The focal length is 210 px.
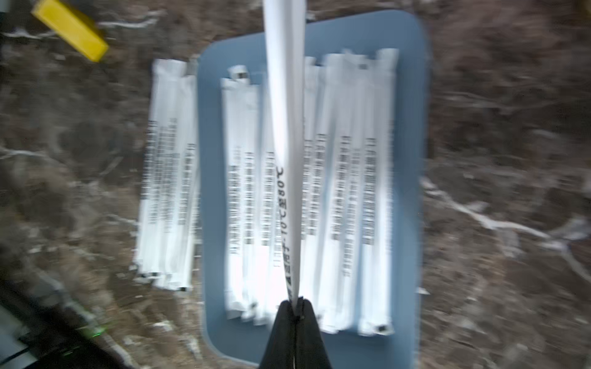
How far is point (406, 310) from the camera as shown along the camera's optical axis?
0.549 feet

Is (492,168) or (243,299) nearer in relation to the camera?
(492,168)

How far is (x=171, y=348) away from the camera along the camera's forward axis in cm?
26.5

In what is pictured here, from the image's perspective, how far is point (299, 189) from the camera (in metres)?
0.08

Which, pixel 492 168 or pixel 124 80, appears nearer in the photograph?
pixel 492 168

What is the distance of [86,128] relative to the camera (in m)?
0.28

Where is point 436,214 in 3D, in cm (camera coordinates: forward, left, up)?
(18.3, -12.7, -2.1)

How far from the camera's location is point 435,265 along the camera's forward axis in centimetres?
18.5

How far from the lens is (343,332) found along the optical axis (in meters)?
0.20

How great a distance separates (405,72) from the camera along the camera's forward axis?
0.16 meters

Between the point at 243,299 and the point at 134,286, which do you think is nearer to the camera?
the point at 243,299

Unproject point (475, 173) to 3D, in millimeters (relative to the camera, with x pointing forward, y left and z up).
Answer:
(173, -153, 12)

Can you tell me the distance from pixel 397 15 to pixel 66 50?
1.340ft

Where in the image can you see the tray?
(411,160)

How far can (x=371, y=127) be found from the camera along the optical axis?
7.23 inches

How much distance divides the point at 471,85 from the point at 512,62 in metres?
0.03

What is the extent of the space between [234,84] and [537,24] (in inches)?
9.86

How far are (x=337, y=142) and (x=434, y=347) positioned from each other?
0.20 m
